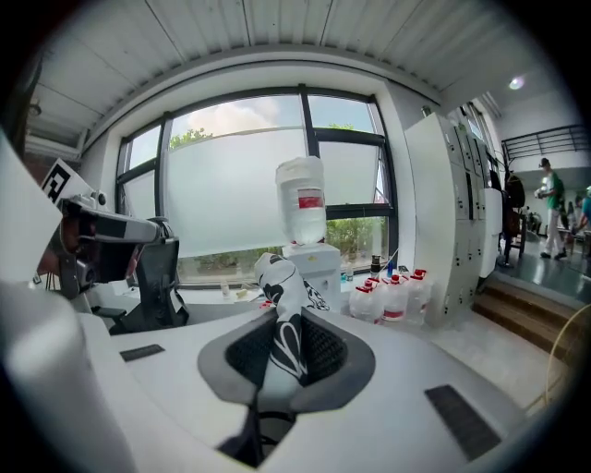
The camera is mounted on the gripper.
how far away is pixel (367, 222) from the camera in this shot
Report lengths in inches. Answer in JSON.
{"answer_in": 59.6}
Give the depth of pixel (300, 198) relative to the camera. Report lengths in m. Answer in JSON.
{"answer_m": 0.694}
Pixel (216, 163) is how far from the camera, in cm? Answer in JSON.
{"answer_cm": 123.5}
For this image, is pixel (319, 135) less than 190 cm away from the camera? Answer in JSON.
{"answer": true}
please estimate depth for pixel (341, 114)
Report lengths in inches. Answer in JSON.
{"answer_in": 50.5}
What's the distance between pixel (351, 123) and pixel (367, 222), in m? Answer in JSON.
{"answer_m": 1.212}
